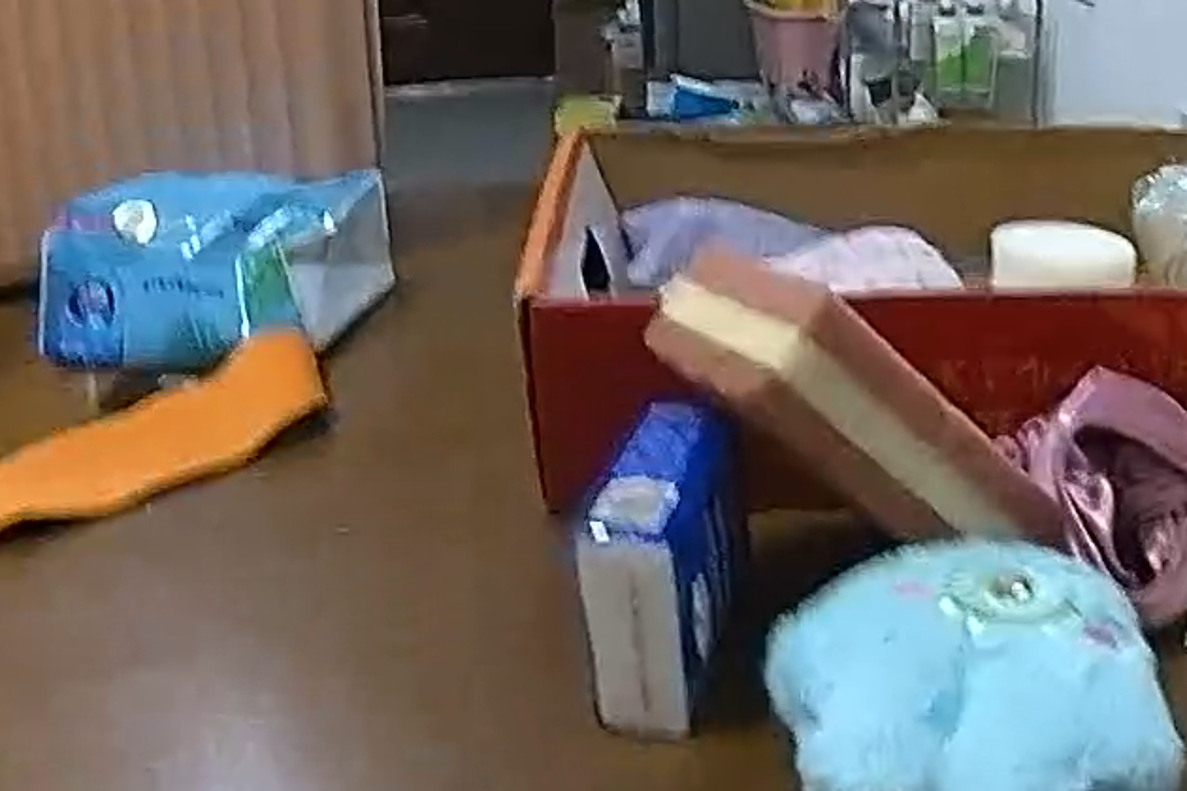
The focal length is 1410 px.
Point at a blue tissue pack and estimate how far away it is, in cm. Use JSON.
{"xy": [658, 564], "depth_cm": 30.4}
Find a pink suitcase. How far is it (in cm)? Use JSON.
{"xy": [76, 17], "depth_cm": 55.5}
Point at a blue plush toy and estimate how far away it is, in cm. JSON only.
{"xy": [969, 707], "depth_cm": 29.2}
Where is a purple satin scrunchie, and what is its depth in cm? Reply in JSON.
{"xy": [1184, 451], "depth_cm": 36.2}
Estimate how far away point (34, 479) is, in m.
0.437
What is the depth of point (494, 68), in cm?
460.8
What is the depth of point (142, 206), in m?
0.522
